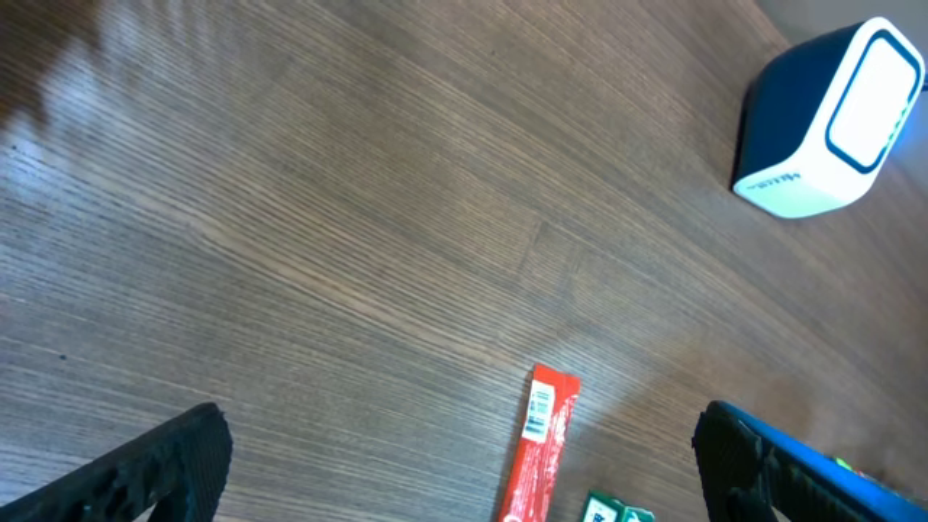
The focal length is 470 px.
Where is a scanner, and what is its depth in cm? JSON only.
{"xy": [827, 123], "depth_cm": 31.8}
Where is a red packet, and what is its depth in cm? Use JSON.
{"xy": [540, 453], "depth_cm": 27.3}
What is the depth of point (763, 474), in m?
0.075
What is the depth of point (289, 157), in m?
0.224
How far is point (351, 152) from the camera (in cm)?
23.8
